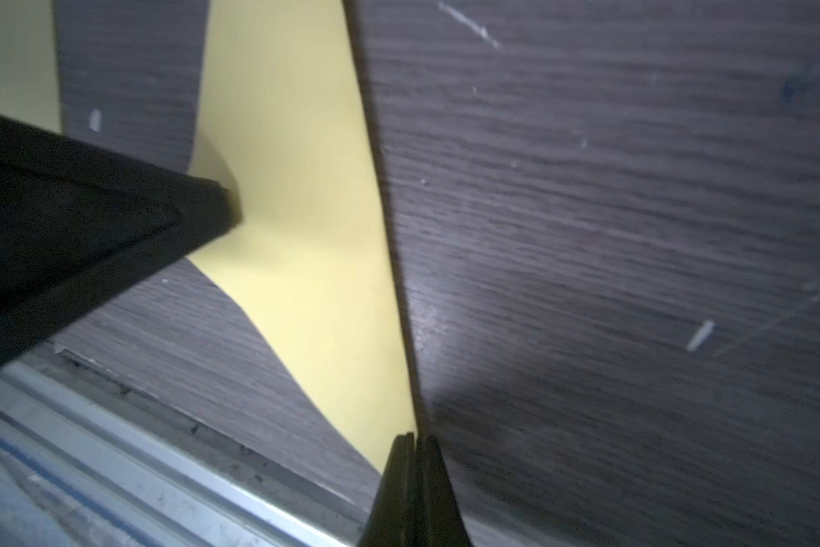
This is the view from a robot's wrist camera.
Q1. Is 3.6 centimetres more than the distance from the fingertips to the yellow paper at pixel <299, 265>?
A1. No.

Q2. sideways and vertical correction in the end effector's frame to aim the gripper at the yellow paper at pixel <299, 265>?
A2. Left 4.4 centimetres and up 4.3 centimetres.

